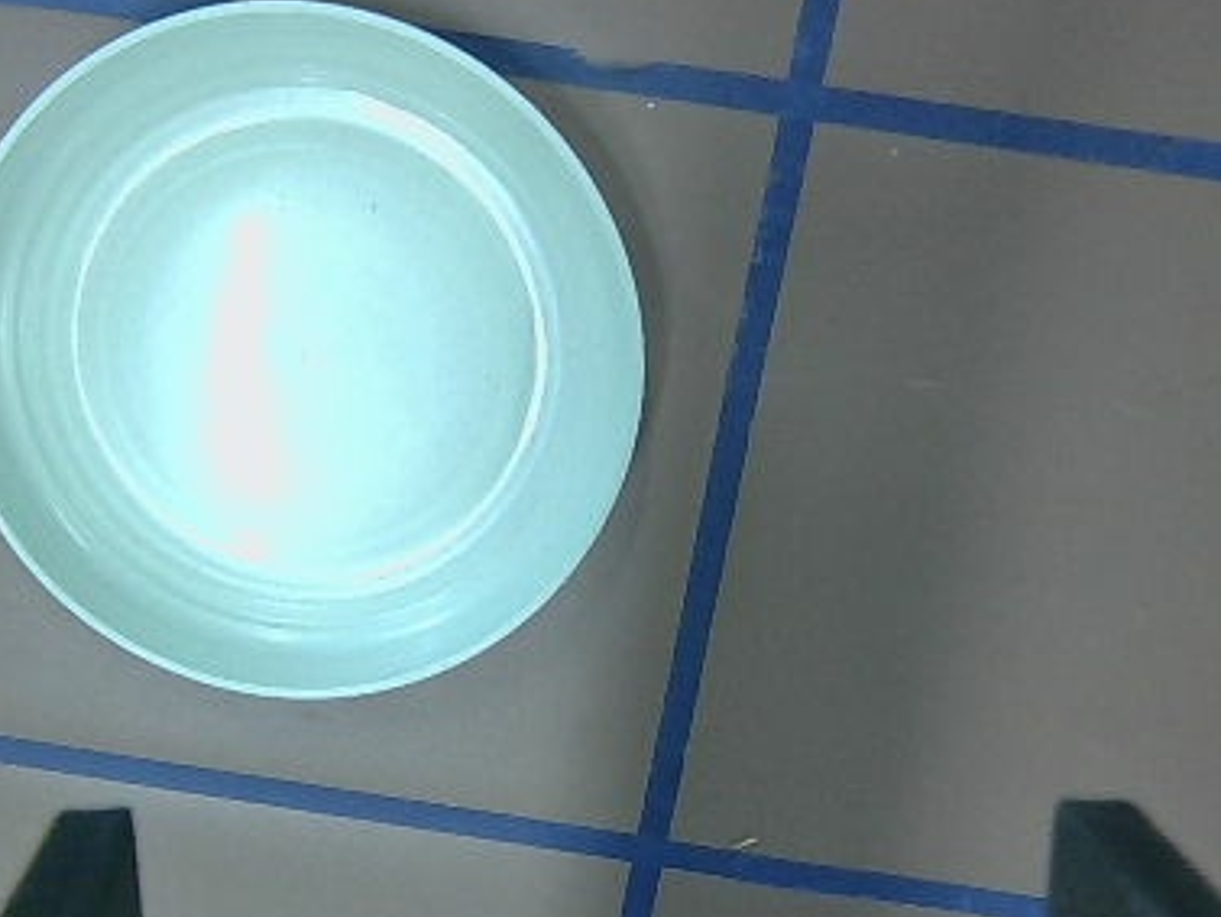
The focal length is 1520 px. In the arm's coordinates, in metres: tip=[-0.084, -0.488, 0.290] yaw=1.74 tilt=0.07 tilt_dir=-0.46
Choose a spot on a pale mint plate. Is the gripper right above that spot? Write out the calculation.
Pale mint plate: at (296, 335)
Spot straight below the gripper: (585, 349)
Gap right in the picture ≈ -0.083 m
Gap up in the picture ≈ 0.003 m
Picture right, in the arm's axes = (cos(yaw), sin(yaw)) = (cos(1.74), sin(1.74)) = (-0.168, 0.986)
Picture up, in the arm's axes = (-sin(yaw), cos(yaw)) = (-0.986, -0.168)
Move = gap right · picture right + gap up · picture up = -0.083 · (-0.168, 0.986) + 0.003 · (-0.986, -0.168) = (0.011, -0.082) m
Goal = tip + move = (-0.084, -0.488) + (0.011, -0.082) = (-0.073, -0.570) m
Distance to move = √(0.011² + (-0.082)²) = 0.083 m
Lined up (within 0.02 m)? 0.083 ≥ 0.02, so no
